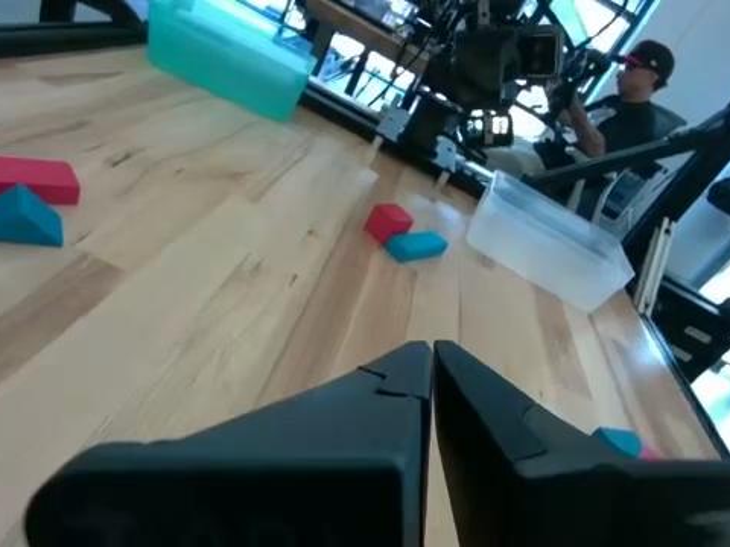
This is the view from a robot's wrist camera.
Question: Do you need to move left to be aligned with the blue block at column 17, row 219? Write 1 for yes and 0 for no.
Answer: 1

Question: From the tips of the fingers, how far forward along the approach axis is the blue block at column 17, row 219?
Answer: 6 in.

